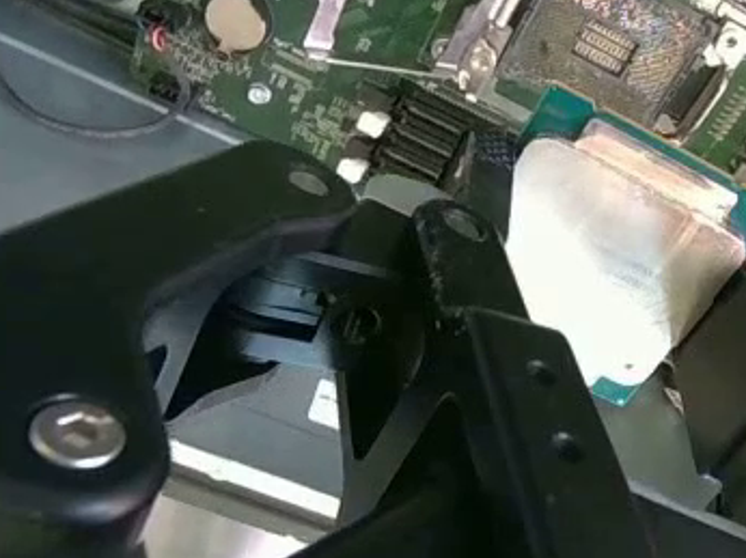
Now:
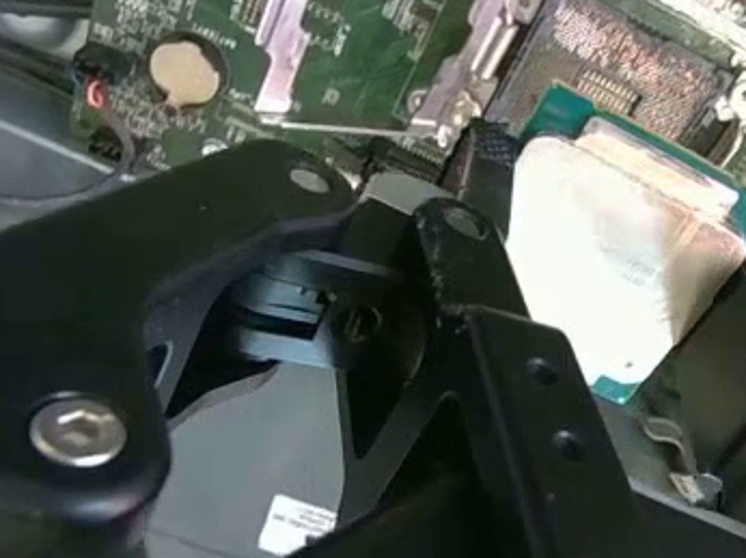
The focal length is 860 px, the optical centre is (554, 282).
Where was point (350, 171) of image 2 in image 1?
[380, 111]
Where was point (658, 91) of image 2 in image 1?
[653, 39]
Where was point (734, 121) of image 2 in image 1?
[720, 67]
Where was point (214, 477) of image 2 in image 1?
hidden
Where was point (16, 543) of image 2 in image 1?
on the gripper
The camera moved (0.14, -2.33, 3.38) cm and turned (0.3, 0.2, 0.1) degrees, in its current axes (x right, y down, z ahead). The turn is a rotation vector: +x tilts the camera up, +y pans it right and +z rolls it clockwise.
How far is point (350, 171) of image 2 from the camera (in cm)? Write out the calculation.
In image 1: (380, 111)
Lens distortion: small
Without the rotation = (380, 111) rotated by (-0.3, -0.2, -0.1) degrees = (377, 116)
Shift in y = 116 - 171 = -55 px
Pixels from centre = 116 - 282 = -166 px
Depth = (focal length * move down - pixels from centre * move ahead) / shift = (860 * (-2.33) - (-166) * 3.38) / (-55) = (-2003.8 - (-561.08)) / (-55) = -1442.72 / (-55) = 26.2 cm
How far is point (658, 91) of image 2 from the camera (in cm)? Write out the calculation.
In image 1: (653, 39)
Lens distortion: small
Without the rotation = (653, 39) rotated by (-0.3, -0.2, -0.1) degrees = (649, 44)
Shift in y = 44 - 91 = -47 px
Pixels from centre = 44 - 282 = -238 px
Depth = (focal length * move down - pixels from centre * move ahead) / shift = (860 * (-2.33) - (-238) * 3.38) / (-47) = (-2003.8 - (-804.44)) / (-47) = -1199.36 / (-47) = 25.5 cm
